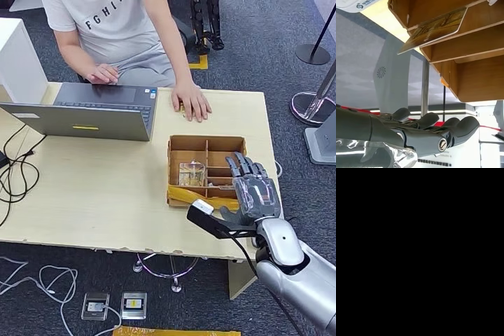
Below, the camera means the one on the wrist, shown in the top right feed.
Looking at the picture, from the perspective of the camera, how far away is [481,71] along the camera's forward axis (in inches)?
10.03

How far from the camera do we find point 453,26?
0.128m

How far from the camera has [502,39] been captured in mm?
171

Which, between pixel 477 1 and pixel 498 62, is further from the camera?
pixel 498 62

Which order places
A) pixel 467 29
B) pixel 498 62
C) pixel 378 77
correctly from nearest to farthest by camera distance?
pixel 467 29
pixel 498 62
pixel 378 77

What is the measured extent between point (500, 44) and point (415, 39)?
8.5 cm

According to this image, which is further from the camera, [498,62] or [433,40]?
[498,62]

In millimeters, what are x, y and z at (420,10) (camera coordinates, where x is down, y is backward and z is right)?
(-77, -185, 0)

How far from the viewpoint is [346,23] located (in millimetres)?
1931

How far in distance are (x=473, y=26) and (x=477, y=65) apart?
103 millimetres

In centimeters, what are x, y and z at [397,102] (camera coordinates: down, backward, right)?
(14.4, -139.3, -17.2)

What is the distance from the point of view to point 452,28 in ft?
0.414

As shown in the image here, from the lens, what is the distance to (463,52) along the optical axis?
0.641 ft

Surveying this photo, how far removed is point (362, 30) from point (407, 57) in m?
0.829

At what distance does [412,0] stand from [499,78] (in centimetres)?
15.0

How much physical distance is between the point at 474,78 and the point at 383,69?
1.230m

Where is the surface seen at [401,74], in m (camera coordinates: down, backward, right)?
(-0.079, -1.472, -0.152)

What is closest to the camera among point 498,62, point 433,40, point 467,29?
point 433,40

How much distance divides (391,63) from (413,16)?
122.2 cm

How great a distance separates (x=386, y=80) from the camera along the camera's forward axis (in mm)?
1386

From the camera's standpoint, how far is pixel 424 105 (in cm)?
175.4

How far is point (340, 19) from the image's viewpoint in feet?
6.136
